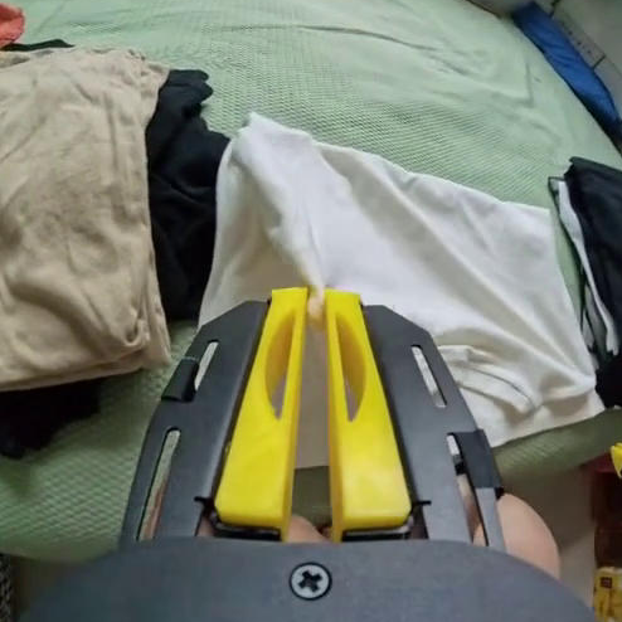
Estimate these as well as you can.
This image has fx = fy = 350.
> Depth reading at the spot at (402, 209)?
A: 276 millimeters
B: 442 millimeters
C: 108 millimeters
D: 172 millimeters
B
> Depth reading at the spot at (540, 296)?
A: 483 millimeters
B: 272 millimeters
A
> Depth reading at the spot at (62, 479)?
A: 909 millimeters
B: 481 millimeters
C: 254 millimeters
D: 1718 millimeters
C
> Depth reading at the spot at (71, 427)?
A: 144 millimeters
B: 271 millimeters
B
